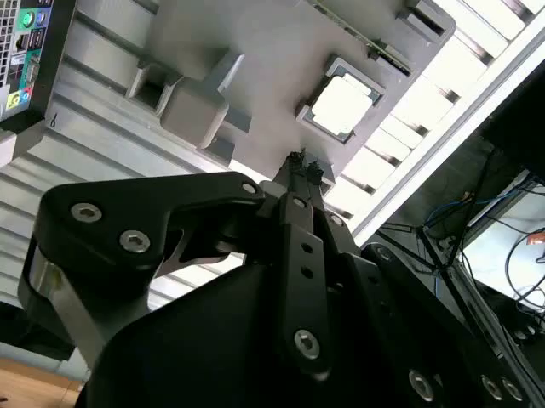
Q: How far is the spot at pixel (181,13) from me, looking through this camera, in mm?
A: 276 millimeters from the camera.
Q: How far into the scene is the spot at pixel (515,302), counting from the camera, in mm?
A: About 1541 millimeters.
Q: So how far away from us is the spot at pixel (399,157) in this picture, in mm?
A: Looks like 348 millimeters.
